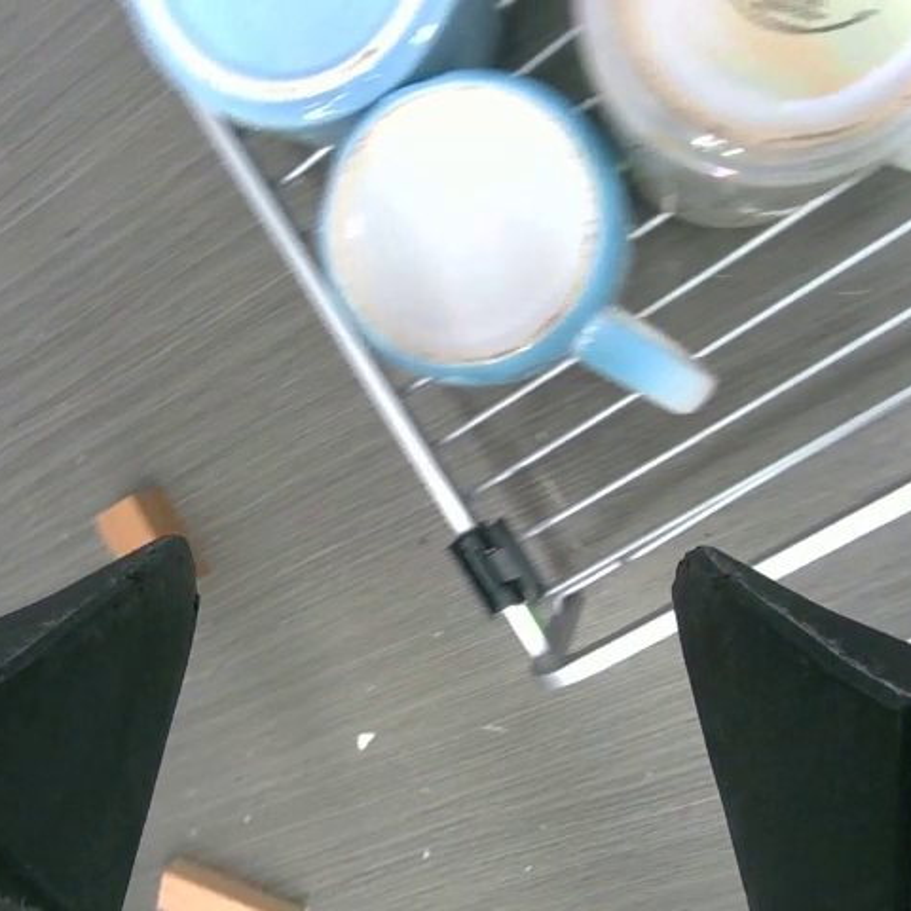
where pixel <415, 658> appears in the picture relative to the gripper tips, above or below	Below
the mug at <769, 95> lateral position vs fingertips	Right by 0.068 m
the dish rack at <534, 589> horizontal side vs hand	Right
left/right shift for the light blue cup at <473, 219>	Right by 0.010 m
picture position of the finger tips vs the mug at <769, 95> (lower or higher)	Lower
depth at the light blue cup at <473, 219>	0.210 m
